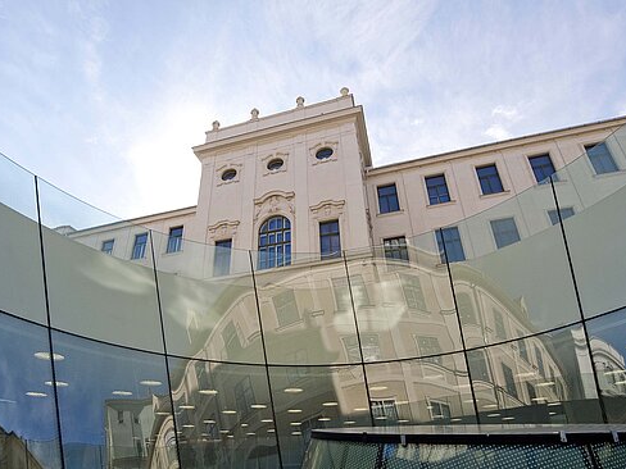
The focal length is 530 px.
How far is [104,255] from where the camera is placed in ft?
31.7

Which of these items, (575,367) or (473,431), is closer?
(473,431)

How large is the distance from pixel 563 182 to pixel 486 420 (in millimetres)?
5366

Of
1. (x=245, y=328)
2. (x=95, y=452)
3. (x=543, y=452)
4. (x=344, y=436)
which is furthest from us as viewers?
(x=245, y=328)

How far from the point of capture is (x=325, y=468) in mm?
4667

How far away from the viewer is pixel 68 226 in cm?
893

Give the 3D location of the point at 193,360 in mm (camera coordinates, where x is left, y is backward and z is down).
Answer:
(2430, -10611, 2556)

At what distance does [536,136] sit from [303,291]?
18.0 meters

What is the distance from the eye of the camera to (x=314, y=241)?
78.1 feet

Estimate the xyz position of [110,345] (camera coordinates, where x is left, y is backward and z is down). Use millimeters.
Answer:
(3522, -9105, 1932)

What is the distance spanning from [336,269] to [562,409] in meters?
6.06

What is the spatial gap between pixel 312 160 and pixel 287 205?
2827 mm

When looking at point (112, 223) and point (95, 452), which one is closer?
point (95, 452)

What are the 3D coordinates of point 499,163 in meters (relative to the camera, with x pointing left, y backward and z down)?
(-9.19, -26.12, -3.51)

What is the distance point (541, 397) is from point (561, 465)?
8.60 metres

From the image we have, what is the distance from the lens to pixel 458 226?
1334 centimetres

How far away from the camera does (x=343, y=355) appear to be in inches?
516

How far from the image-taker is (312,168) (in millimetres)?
26098

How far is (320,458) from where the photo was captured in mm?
4905

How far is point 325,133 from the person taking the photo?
27126 mm

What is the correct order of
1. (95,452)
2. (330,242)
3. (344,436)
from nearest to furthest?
(344,436), (95,452), (330,242)

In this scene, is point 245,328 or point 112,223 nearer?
point 112,223

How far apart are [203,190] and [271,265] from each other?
14699 mm
